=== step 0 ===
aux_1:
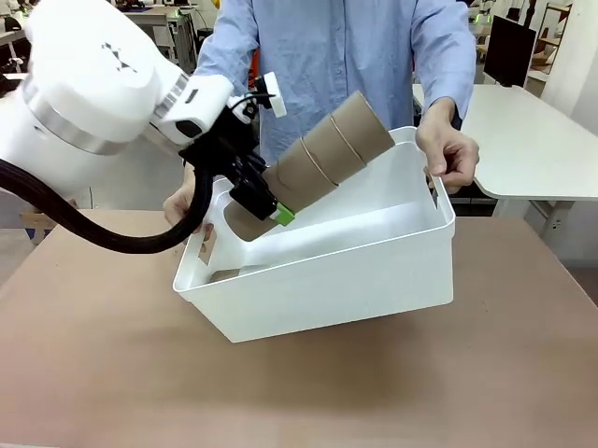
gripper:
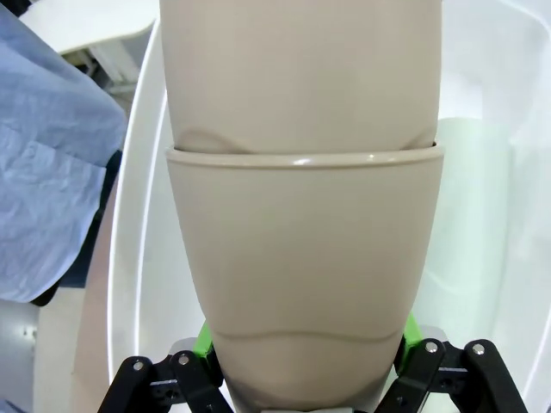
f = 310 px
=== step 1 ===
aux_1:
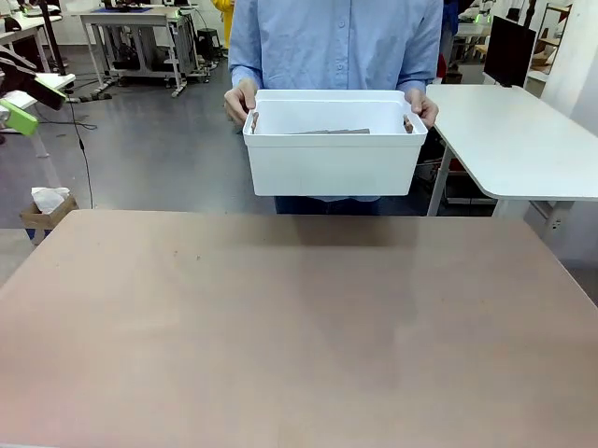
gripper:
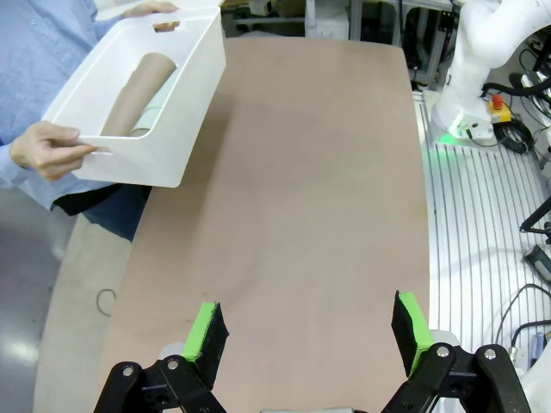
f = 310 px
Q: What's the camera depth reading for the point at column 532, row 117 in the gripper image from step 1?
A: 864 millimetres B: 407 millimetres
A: A
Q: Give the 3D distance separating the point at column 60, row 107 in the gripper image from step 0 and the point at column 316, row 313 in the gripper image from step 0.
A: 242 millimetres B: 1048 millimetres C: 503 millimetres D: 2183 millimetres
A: C
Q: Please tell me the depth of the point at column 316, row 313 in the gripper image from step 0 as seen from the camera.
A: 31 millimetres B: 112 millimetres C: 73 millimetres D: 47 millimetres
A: C
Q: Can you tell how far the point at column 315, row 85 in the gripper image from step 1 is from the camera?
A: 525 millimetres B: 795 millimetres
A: B
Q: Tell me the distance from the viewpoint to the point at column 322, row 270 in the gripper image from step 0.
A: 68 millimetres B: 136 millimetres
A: A
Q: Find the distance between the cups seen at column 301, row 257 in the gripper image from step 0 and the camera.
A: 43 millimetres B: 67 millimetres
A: B
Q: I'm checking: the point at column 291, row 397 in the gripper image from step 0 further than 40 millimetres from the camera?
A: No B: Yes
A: B
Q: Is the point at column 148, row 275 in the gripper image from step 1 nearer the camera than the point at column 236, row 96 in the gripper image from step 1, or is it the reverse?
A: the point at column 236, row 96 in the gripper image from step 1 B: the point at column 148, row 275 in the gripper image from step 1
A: B
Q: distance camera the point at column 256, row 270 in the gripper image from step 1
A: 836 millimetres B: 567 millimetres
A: B
